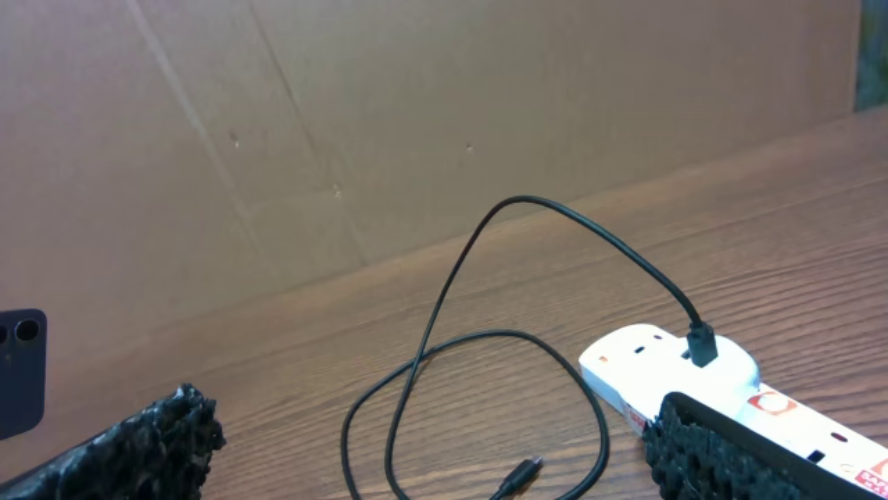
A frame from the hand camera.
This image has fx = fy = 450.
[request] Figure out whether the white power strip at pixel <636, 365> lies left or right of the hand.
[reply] Right
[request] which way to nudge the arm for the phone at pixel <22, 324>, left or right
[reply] Left
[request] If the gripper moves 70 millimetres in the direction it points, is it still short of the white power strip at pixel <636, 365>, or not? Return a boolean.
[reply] True
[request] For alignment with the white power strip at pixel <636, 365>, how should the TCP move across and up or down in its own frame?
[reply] 126 millimetres to the right / 118 millimetres down
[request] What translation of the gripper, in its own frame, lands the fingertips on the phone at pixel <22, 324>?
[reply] 249 millimetres to the left / 80 millimetres down / 149 millimetres forward
